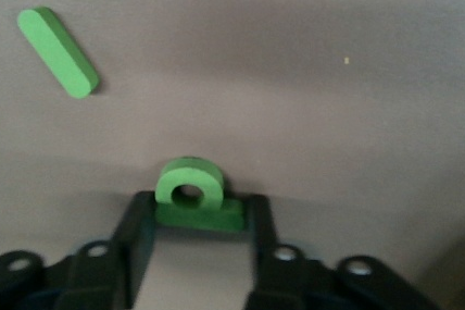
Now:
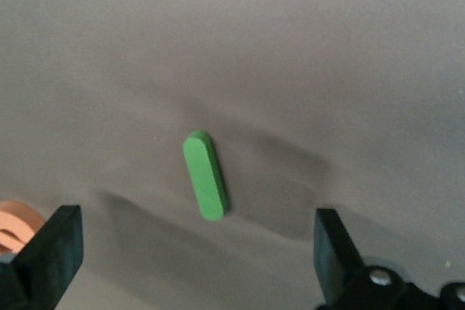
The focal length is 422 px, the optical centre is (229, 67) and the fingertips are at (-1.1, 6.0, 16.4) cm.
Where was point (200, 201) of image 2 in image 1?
[60, 78]
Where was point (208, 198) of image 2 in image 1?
[68, 73]
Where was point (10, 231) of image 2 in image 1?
out of view
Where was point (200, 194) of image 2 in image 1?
[56, 70]
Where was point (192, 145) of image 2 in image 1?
[28, 20]
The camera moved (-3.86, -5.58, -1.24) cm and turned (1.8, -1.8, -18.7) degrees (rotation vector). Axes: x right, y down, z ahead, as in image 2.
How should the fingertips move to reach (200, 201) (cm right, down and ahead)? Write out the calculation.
Same point in image 1: (60, 78)
Lens distortion: small
Corrected for the turn = (60, 78) rotated by (-1.8, 1.8, 18.7) degrees = (78, 39)
Shift in y = 39 - 201 = -162 px
Pixels from centre = 39 - 67 = -28 px
Depth = (focal length * move down - pixels from centre * move ahead) / shift = (422 * (-5.58) - (-28) * (-1.24)) / (-162) = (-2354.76 - 34.72) / (-162) = -2389.48 / (-162) = 14.7 cm
Right of the camera = (x - centre x) * depth / focal length = (200 - 229) * 14.7 / 422 = -1.0 cm
Down from the camera = (y - centre y) * depth / focal length = (201 - 67) * 14.7 / 422 = 4.7 cm
Offset = (right, down, depth) - fingertips = (-1.0, 4.7, 14.7) - (-1.1, 6.0, 16.4) = (0.1, -1.3, -1.7) cm
Between the fingers? maybe
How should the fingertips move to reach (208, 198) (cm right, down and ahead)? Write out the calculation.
Same point in image 1: (68, 73)
Lens distortion: small
Corrected for the turn = (68, 73) rotated by (-1.8, 1.8, 18.7) degrees = (87, 37)
Shift in y = 37 - 198 = -161 px
Pixels from centre = 37 - 67 = -30 px
Depth = (focal length * move down - pixels from centre * move ahead) / shift = (422 * (-5.58) - (-30) * (-1.24)) / (-161) = (-2354.76 - 37.2) / (-161) = -2391.96 / (-161) = 14.9 cm
Right of the camera = (x - centre x) * depth / focal length = (208 - 229) * 14.9 / 422 = -0.7 cm
Down from the camera = (y - centre y) * depth / focal length = (198 - 67) * 14.9 / 422 = 4.6 cm
Offset = (right, down, depth) - fingertips = (-0.7, 4.6, 14.9) - (-1.1, 6.0, 16.4) = (0.4, -1.4, -1.5) cm
Between the fingers? maybe
